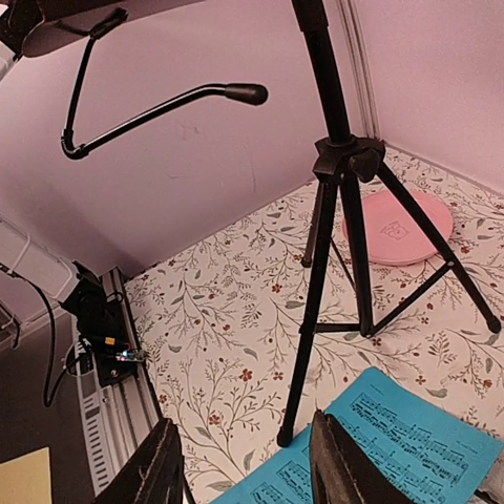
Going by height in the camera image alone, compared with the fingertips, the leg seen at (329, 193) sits higher.
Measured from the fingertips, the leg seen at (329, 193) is 231 millimetres away.
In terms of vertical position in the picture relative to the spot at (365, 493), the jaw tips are further up.
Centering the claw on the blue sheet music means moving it 204 millimetres to the right and 238 millimetres down.
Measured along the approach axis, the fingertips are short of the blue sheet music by 112 millimetres.
